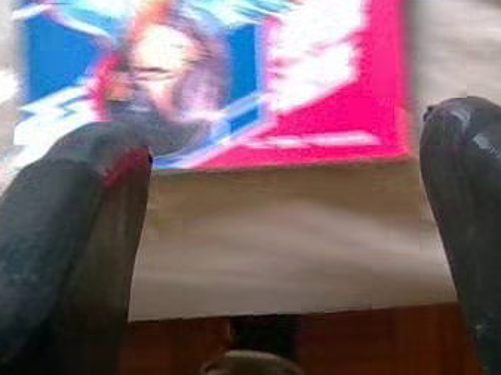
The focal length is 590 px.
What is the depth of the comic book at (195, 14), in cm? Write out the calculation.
Real size ≈ 14.6 cm
Edges: (15, 14), (400, 14)
Apparent size = 400 - 15 = 385 px
Depth = focal length * real size / apparent size = 590 * 14.6 / 385 = 22.4 cm
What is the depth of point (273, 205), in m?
0.234
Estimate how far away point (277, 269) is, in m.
0.242
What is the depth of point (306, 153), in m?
0.215
